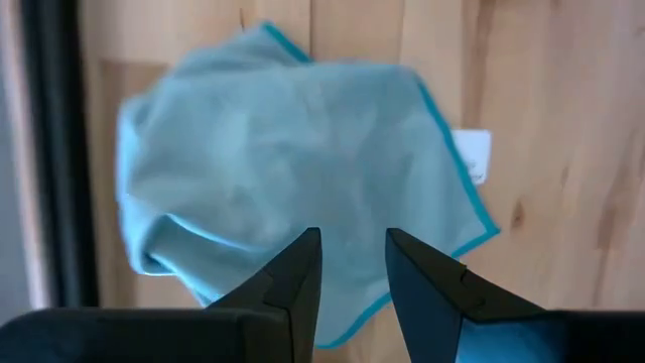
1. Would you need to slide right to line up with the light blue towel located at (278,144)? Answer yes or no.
no
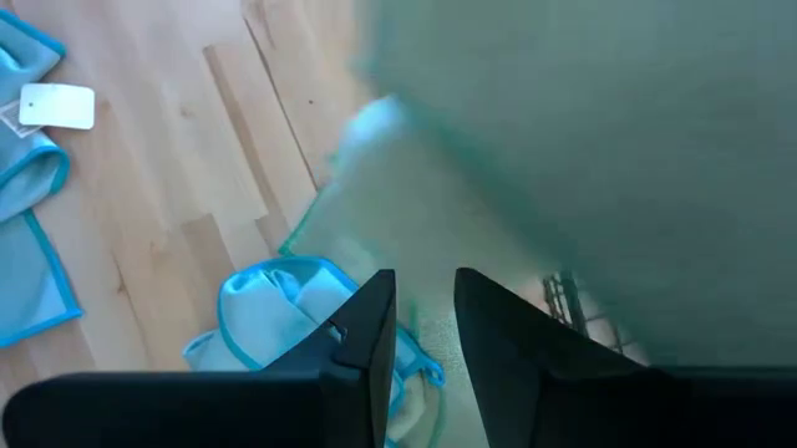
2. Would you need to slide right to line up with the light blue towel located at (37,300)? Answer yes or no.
no
